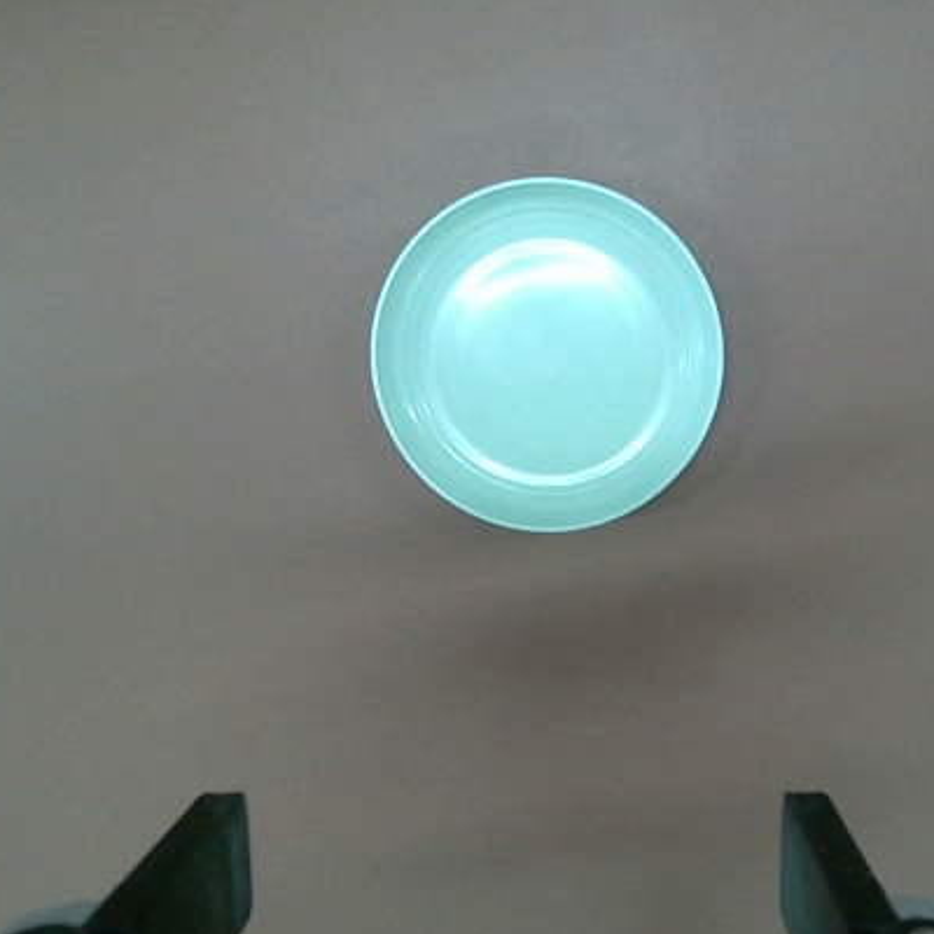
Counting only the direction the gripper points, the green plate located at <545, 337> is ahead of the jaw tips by 37.1 cm.
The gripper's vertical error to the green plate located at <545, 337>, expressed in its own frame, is 10.7 cm up.
